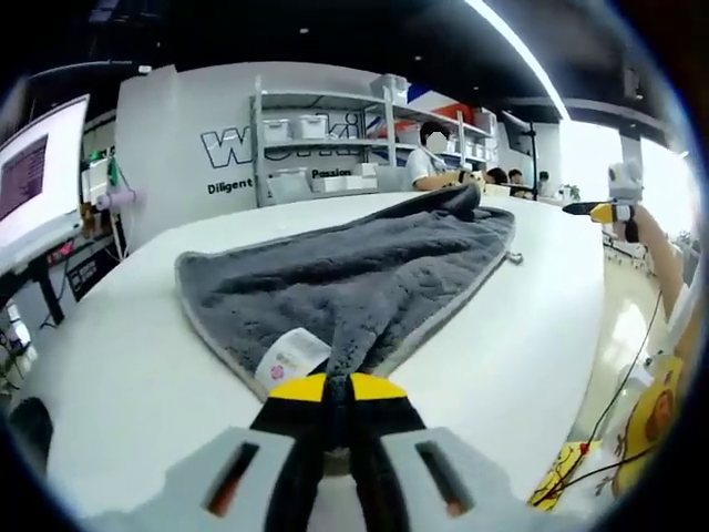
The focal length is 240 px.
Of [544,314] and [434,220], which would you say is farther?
[434,220]

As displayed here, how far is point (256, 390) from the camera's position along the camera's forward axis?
0.127 meters

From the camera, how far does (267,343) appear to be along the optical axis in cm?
15.9

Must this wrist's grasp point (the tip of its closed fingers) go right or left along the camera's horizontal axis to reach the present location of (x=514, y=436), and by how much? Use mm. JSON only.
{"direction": "right", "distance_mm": 98}

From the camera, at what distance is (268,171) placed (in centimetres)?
238.7

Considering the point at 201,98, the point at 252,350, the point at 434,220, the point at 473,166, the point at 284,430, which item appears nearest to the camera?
the point at 284,430

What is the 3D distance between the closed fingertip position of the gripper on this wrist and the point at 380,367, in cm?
2.9

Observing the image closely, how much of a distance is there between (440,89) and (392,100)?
1706 millimetres

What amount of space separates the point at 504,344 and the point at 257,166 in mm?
2632

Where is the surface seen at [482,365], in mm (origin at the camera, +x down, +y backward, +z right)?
(72, -142, 99)

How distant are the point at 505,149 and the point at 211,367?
575.1cm

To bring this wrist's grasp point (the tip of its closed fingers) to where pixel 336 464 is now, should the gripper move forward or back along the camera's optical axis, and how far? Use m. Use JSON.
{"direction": "back", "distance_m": 0.041}

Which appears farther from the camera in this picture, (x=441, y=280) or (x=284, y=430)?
(x=441, y=280)

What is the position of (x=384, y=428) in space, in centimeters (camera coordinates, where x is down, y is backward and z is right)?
(5.4, -6.5, 1.2)

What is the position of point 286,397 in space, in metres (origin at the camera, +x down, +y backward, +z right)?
(0.053, -0.084, -0.026)

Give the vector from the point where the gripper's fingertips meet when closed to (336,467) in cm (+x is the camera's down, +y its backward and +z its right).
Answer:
(4.5, 4.2, -0.4)

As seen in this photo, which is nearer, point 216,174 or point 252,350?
point 252,350

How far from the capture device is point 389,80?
2165 millimetres

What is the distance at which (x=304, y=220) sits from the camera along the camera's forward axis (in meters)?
0.666

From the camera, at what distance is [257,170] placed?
225.6 centimetres

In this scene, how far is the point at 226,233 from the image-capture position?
0.612m

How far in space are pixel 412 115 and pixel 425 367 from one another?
11.291ft

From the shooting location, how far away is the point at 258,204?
241.7 centimetres

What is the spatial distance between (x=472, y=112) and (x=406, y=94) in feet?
8.140

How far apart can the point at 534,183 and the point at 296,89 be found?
8.985 feet

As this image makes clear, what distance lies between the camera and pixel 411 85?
286.8cm

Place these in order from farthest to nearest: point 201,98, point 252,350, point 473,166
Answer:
point 473,166 > point 201,98 > point 252,350
